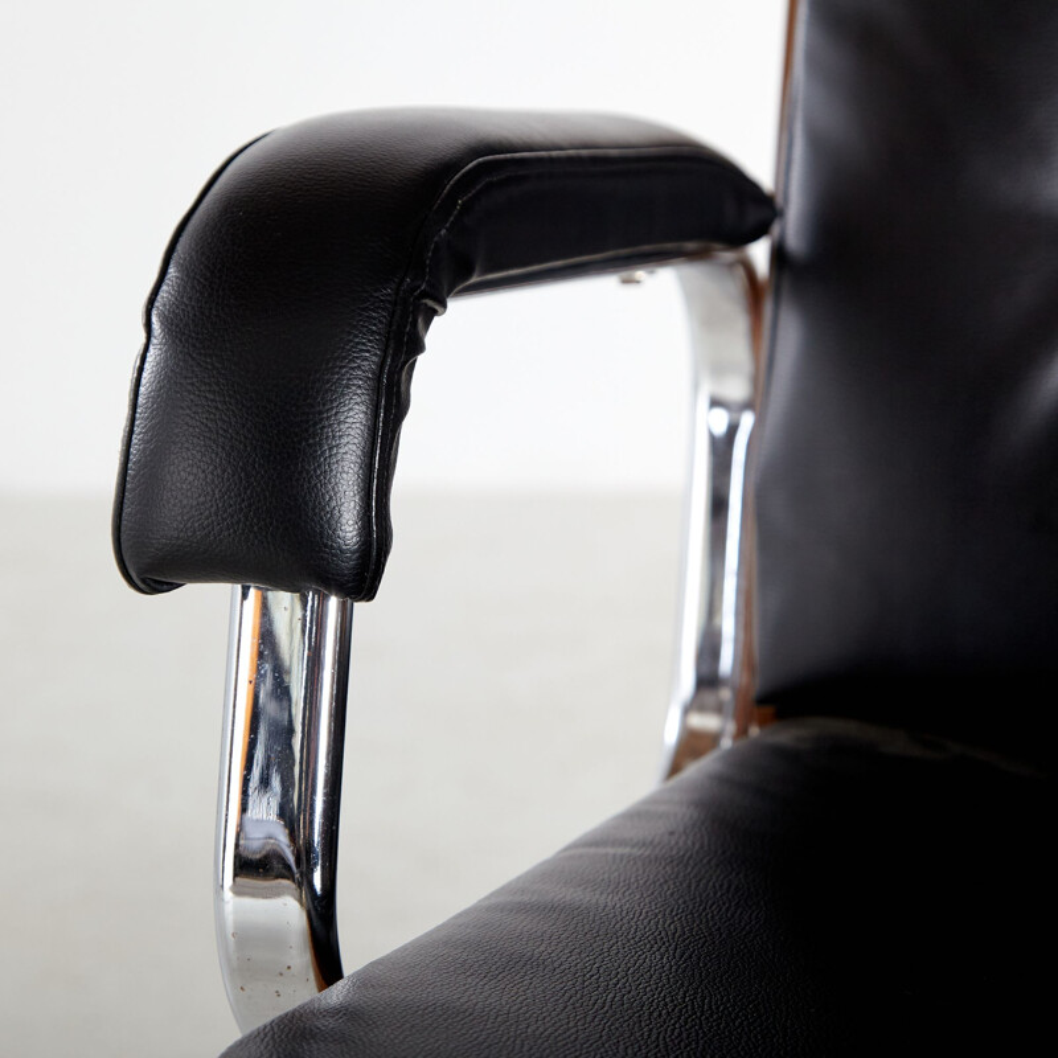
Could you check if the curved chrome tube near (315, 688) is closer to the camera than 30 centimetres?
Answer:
no
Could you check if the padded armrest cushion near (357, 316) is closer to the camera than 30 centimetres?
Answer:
no
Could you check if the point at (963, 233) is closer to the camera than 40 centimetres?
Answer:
no
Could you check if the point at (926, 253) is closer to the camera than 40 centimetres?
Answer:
no
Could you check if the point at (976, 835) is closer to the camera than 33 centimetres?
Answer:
no
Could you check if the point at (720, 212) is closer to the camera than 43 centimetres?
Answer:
no
